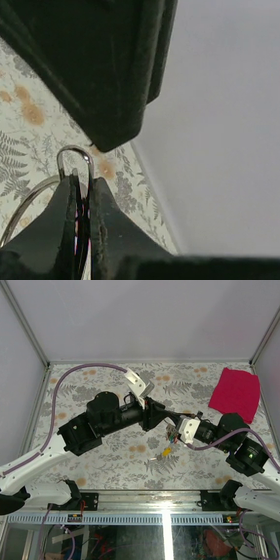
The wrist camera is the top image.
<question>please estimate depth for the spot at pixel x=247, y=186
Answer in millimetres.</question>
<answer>Seen from the camera, the spot at pixel x=247, y=186 lies at a depth of 710 mm.</answer>
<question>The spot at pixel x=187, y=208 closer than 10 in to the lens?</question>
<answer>No.</answer>
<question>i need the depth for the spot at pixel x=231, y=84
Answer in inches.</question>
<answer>Along the camera's viewing axis, the spot at pixel x=231, y=84 is 28.2 in out.</answer>
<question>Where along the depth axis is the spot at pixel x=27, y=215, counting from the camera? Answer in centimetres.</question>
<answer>From the lens, the spot at pixel x=27, y=215 is about 52.7 cm away.</answer>
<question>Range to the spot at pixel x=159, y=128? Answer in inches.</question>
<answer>From the lens, the spot at pixel x=159, y=128 is about 31.7 in away.</answer>
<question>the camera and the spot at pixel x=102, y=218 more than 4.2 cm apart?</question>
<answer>Yes.</answer>
